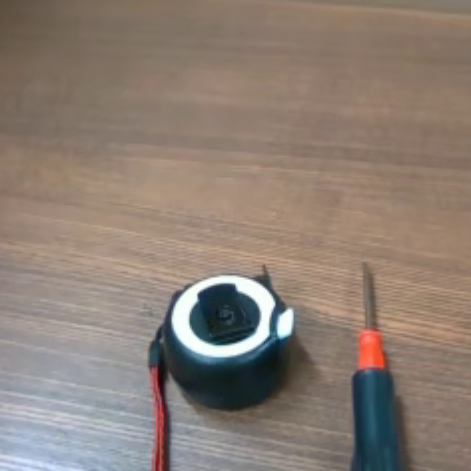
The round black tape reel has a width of 5.1cm.
